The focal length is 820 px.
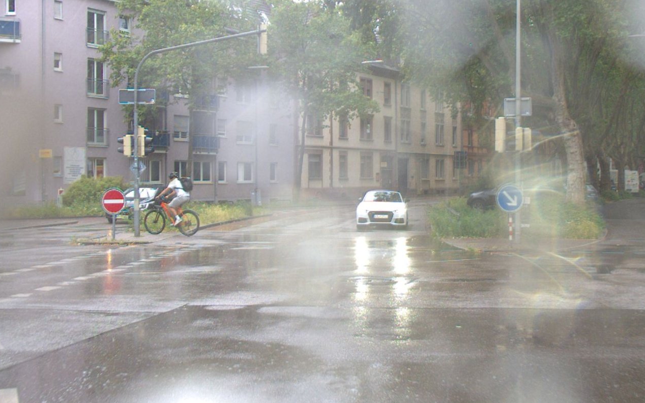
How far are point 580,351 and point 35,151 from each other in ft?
114

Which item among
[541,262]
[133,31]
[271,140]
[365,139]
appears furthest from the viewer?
[365,139]

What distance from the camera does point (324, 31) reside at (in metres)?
59.2

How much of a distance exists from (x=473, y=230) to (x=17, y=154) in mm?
30186

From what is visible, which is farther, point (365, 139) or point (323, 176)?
point (365, 139)

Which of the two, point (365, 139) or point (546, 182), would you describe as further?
point (365, 139)

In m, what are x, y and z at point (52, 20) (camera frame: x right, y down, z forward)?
(-14.92, -9.54, 45.78)

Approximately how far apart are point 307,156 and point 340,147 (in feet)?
16.4

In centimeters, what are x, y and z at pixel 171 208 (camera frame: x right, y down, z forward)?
(-462, 18, 2548)

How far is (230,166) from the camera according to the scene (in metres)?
58.4

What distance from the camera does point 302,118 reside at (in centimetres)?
6539

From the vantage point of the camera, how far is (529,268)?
1908 centimetres

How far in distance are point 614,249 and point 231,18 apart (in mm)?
33041

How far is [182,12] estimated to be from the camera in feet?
145

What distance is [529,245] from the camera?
1914cm

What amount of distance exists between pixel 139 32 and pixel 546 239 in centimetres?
3752

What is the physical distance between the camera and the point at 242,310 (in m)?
9.59

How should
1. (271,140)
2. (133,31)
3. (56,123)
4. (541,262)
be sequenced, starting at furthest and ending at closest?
1. (271,140)
2. (133,31)
3. (56,123)
4. (541,262)

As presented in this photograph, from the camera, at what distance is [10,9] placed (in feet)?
149

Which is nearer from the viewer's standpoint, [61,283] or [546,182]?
[546,182]

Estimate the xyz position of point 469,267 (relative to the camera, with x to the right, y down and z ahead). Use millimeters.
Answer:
(3482, 1479, 19391)

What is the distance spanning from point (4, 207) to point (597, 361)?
28.1m

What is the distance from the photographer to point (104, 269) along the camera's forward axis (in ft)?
71.8
